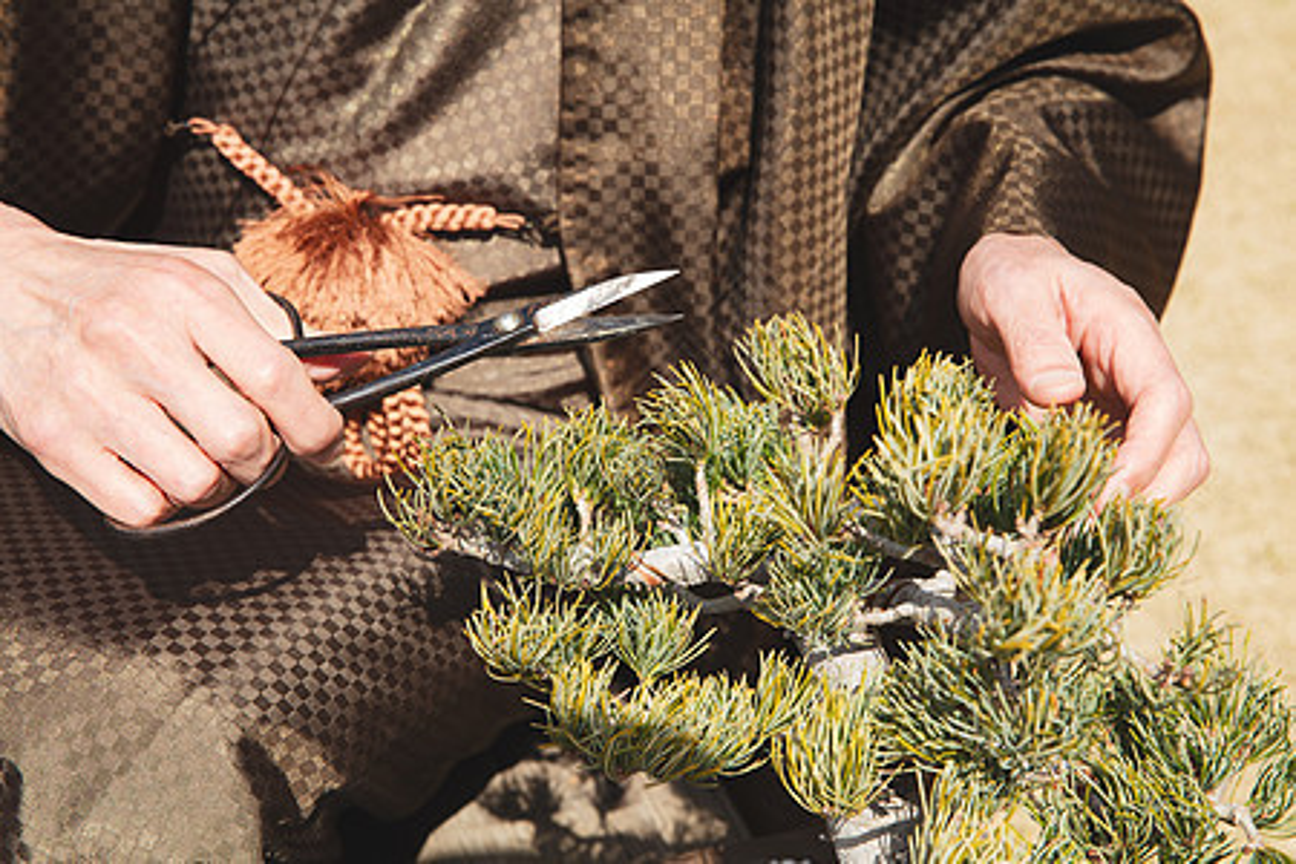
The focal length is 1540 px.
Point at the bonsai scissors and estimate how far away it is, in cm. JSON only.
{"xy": [453, 352], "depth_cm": 47.1}
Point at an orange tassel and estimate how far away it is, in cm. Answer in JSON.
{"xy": [358, 277], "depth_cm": 56.9}
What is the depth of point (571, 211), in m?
0.608
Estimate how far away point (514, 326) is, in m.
0.476
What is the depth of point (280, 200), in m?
0.600
